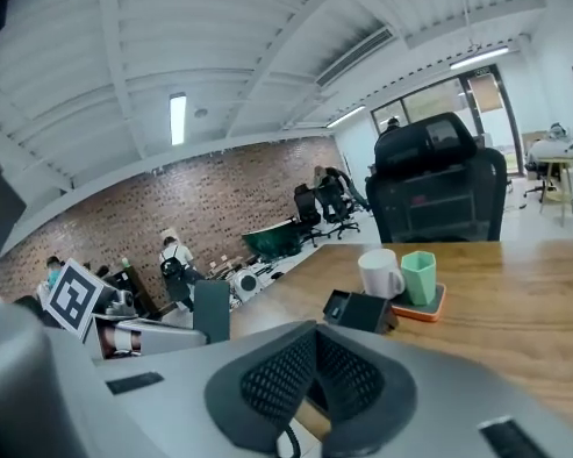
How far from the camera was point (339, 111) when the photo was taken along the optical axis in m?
3.879

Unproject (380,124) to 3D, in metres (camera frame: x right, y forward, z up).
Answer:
(2.224, 3.564, 2.617)

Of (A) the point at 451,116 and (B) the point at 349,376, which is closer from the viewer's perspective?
(B) the point at 349,376

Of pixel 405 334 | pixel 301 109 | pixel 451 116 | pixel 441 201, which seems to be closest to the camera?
pixel 405 334

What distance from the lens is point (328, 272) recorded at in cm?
57.8

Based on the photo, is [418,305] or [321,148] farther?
[321,148]

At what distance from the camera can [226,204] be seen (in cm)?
341.3

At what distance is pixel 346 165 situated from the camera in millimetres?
4668

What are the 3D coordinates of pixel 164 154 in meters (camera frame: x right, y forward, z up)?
(-2.292, 2.877, 1.384)

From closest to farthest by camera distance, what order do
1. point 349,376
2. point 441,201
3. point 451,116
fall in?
1. point 349,376
2. point 451,116
3. point 441,201

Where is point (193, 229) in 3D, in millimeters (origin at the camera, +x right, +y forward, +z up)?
(-1713, 3104, 0)

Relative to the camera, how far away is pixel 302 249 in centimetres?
315.0

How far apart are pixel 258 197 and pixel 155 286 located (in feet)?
8.574

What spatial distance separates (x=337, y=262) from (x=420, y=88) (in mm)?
4422

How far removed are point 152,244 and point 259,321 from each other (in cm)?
323.3

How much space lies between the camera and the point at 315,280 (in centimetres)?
56.0

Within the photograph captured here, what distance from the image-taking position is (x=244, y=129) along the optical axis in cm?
346.5

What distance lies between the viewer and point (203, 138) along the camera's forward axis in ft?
10.425

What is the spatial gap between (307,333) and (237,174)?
3.797 metres

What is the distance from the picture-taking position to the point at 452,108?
2.152m

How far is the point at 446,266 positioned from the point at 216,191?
141.58 inches

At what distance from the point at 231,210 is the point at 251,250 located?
2.885ft

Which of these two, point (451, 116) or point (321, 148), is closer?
point (451, 116)
